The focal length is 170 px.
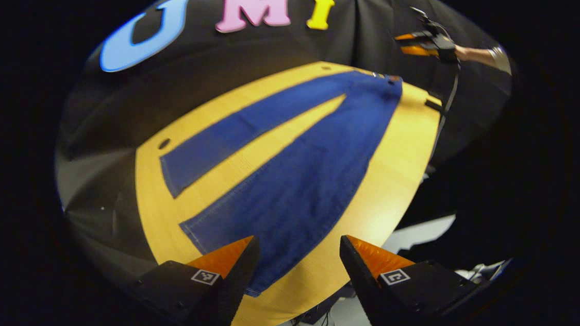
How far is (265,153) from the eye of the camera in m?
0.32

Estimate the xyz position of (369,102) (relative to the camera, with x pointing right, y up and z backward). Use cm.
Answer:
(24.4, 21.8, -44.9)

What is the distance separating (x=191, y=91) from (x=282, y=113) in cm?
36.0

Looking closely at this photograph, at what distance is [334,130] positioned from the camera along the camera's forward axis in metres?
0.36

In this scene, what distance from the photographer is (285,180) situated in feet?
0.90

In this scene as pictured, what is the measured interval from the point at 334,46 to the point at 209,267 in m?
1.06

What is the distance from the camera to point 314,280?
0.16 m

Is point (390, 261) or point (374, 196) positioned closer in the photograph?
point (390, 261)

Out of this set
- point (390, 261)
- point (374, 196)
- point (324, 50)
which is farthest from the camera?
point (324, 50)

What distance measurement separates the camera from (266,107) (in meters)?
0.43

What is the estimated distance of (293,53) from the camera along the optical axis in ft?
1.96

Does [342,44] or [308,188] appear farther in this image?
[342,44]

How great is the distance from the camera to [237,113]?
1.407 feet

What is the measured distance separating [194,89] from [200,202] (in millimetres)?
458

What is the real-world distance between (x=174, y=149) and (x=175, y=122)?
168 mm

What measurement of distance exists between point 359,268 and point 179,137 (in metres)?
0.50

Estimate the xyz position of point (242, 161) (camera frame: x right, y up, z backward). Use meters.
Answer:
(-0.091, 0.002, -0.309)

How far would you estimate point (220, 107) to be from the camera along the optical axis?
467 millimetres

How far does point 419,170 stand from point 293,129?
0.966ft

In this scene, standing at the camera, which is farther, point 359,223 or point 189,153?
point 189,153

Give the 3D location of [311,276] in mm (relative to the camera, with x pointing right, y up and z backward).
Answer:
(23, -163, -163)

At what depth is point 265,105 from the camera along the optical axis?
1.458 ft

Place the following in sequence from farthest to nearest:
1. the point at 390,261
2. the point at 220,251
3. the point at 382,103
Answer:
the point at 382,103 → the point at 220,251 → the point at 390,261
